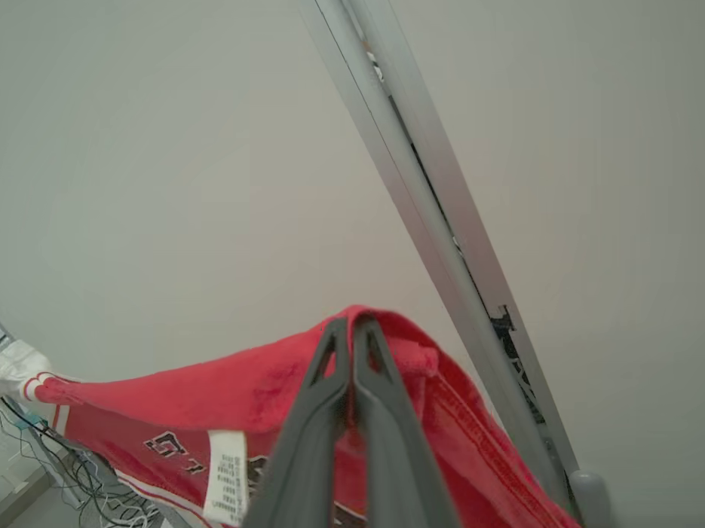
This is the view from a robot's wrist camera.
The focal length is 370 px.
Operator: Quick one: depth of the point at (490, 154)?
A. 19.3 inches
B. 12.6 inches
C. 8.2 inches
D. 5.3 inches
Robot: B.
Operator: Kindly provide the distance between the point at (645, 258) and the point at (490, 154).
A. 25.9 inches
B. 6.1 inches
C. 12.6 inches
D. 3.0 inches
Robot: B.
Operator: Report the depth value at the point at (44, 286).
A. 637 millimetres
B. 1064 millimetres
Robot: A.
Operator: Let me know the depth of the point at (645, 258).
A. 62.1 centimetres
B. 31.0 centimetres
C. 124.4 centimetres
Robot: B.
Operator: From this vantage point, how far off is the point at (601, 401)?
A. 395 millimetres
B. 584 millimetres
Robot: A.
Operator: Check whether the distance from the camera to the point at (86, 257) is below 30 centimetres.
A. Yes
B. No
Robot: B.
